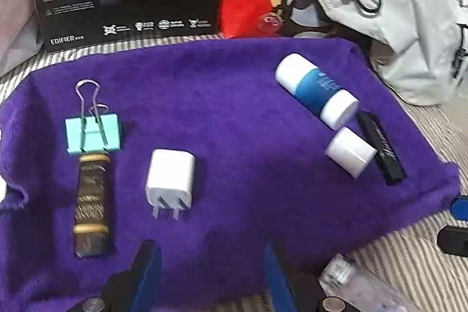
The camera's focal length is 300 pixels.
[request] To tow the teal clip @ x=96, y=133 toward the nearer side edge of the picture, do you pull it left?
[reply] yes
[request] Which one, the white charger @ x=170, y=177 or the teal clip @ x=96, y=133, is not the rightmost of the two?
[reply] the teal clip
